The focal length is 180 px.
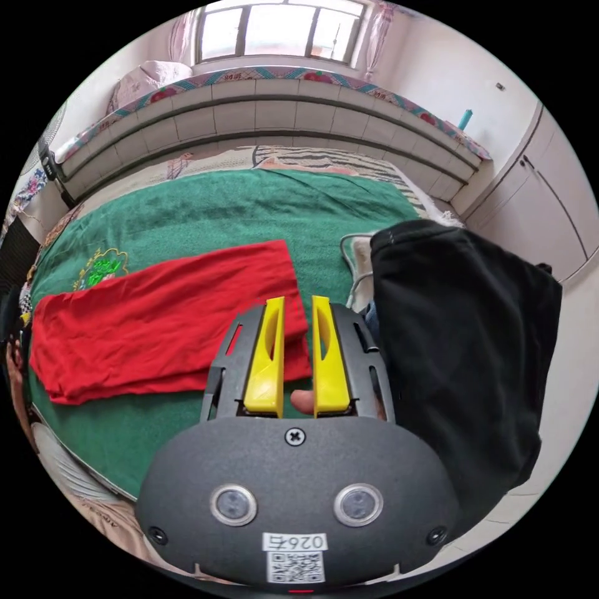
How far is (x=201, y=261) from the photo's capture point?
0.960 feet

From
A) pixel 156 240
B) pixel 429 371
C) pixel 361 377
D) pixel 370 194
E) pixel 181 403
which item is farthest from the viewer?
pixel 370 194

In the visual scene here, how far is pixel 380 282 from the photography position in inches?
5.90

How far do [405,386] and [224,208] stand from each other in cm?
47.2

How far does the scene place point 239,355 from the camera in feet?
0.254

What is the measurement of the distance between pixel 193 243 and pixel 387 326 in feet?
1.271

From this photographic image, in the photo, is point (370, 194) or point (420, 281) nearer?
point (420, 281)

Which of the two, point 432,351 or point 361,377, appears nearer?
point 361,377

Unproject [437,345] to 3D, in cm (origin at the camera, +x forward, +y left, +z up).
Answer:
(11.8, -11.2, -3.4)

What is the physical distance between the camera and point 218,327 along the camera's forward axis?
0.862 ft

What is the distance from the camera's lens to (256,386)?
6.6cm

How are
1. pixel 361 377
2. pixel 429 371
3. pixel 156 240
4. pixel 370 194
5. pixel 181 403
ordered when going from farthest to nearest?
pixel 370 194 → pixel 156 240 → pixel 181 403 → pixel 429 371 → pixel 361 377

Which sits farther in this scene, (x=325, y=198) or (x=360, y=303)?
(x=325, y=198)

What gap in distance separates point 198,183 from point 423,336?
0.597 metres

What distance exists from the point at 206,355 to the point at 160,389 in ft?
0.349

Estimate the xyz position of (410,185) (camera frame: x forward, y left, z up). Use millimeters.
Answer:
(550, -453, 495)

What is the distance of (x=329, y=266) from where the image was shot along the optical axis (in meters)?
0.336

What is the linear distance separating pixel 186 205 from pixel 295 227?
298 millimetres

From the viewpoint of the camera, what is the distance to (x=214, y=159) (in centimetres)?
48.0

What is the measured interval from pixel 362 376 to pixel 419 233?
145mm

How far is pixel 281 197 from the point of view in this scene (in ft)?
1.276

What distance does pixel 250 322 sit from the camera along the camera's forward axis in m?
0.095

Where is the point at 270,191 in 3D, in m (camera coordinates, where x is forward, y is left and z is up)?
(0.391, 0.079, 0.287)
